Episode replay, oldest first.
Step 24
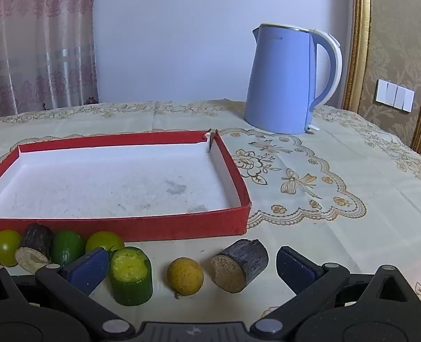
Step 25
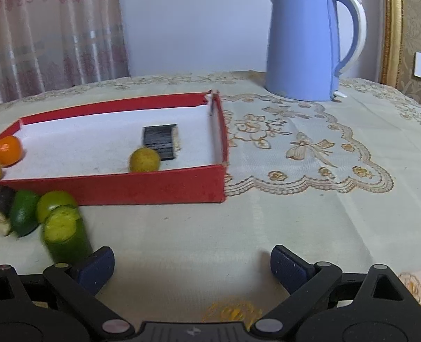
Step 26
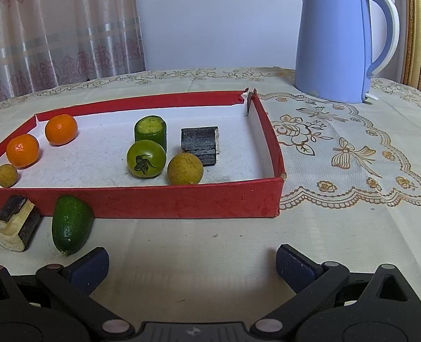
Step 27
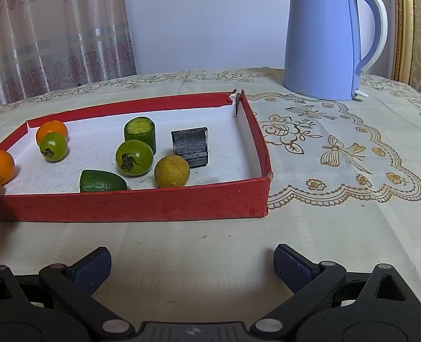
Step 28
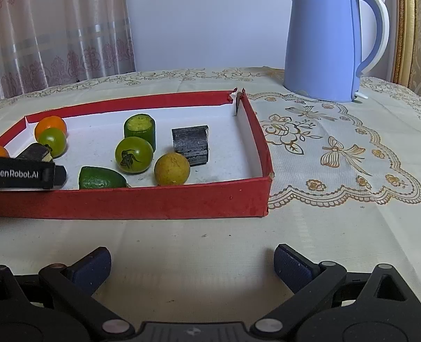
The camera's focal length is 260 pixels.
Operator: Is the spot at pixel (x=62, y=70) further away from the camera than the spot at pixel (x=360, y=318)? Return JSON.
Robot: {"value": true}
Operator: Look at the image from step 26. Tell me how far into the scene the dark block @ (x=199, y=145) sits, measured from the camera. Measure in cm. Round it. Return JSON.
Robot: {"value_cm": 22}
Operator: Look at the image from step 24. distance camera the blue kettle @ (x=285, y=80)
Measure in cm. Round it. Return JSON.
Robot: {"value_cm": 49}
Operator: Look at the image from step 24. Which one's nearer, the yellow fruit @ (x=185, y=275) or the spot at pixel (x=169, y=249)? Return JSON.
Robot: {"value": "yellow fruit @ (x=185, y=275)"}
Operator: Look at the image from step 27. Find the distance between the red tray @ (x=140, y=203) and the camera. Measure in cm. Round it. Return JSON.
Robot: {"value_cm": 17}
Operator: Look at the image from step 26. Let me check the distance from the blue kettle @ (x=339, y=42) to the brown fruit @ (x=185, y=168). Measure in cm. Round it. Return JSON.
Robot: {"value_cm": 37}
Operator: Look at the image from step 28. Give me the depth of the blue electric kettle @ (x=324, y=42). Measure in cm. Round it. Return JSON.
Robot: {"value_cm": 38}
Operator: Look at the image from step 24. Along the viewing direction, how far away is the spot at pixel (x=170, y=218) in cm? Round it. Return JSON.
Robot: {"value_cm": 22}
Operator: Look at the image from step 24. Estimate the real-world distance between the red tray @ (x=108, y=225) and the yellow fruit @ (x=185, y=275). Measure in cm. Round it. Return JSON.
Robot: {"value_cm": 8}
